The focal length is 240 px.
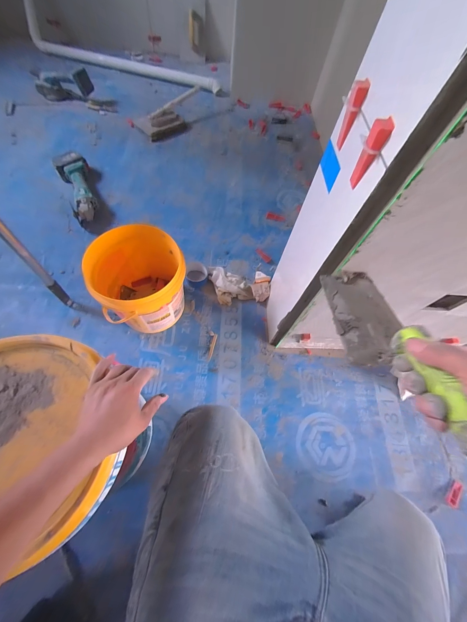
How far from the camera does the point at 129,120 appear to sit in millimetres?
1275

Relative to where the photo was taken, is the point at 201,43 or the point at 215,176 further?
the point at 201,43

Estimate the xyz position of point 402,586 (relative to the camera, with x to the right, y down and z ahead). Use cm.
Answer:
(24.2, 39.6, 35.0)

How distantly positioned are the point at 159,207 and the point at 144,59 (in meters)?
1.25

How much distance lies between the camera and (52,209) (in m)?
0.94

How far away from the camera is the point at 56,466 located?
283 mm

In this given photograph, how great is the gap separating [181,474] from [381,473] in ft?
1.90

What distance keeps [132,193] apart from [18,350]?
2.752 feet

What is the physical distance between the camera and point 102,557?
1.762ft

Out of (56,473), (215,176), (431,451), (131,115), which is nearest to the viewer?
(56,473)

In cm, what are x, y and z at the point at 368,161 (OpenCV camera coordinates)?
(16.6, -18.4, 30.1)

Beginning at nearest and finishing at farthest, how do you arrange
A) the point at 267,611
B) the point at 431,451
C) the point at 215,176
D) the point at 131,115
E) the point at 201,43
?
the point at 267,611 → the point at 431,451 → the point at 215,176 → the point at 131,115 → the point at 201,43

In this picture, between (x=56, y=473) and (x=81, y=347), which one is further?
(x=81, y=347)

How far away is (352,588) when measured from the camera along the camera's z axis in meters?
0.35

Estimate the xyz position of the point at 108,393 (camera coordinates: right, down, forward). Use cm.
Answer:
(-17.7, 11.7, 34.6)

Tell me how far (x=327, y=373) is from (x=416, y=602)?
47.9cm

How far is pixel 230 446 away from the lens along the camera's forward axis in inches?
16.74

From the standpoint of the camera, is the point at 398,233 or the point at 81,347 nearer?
the point at 398,233

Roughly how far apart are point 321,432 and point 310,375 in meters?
0.16

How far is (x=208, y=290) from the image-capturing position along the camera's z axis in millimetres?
856

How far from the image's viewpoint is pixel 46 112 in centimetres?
129.0

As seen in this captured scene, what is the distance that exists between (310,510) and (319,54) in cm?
197.4

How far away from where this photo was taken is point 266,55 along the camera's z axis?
1.32 metres
